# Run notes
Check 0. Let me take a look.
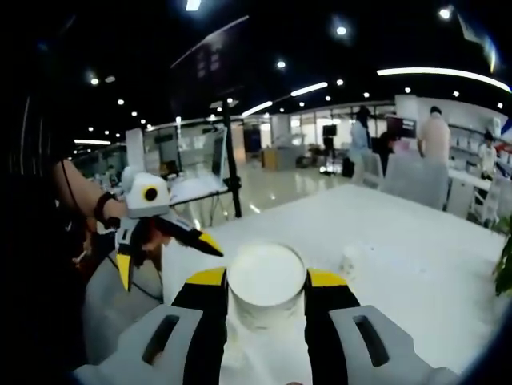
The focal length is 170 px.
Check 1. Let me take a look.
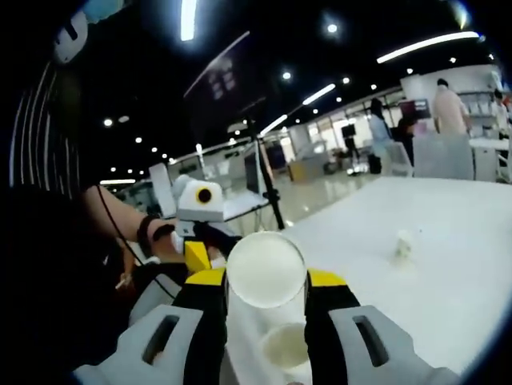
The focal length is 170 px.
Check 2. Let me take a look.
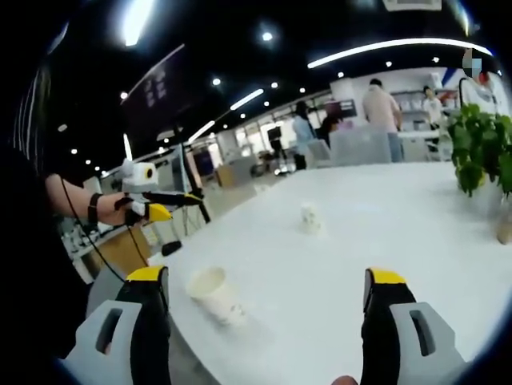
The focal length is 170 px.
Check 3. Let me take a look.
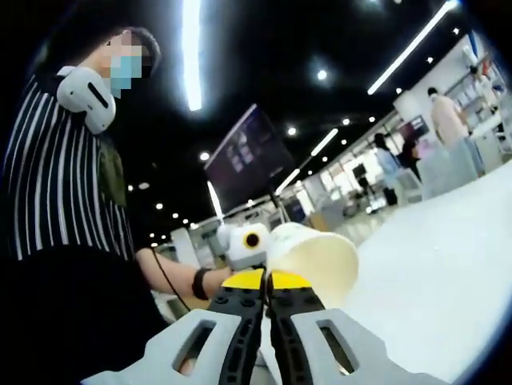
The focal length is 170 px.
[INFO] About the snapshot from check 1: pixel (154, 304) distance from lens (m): 0.22
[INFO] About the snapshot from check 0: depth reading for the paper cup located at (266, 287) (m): 0.09
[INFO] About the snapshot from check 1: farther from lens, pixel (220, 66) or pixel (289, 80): pixel (289, 80)
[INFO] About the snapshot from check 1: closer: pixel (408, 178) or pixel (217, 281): pixel (217, 281)
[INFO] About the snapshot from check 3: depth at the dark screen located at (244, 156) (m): 0.82
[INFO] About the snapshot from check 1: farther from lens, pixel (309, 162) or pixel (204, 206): pixel (309, 162)
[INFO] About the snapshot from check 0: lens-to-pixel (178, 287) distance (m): 0.36
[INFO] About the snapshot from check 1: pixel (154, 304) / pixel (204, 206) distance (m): 0.22
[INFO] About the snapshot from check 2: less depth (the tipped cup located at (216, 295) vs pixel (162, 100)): tipped cup located at (216, 295)
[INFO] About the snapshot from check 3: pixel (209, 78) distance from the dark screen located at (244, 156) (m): 1.71
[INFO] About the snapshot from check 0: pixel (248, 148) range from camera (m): 5.41
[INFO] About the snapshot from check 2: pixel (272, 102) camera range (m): 4.97
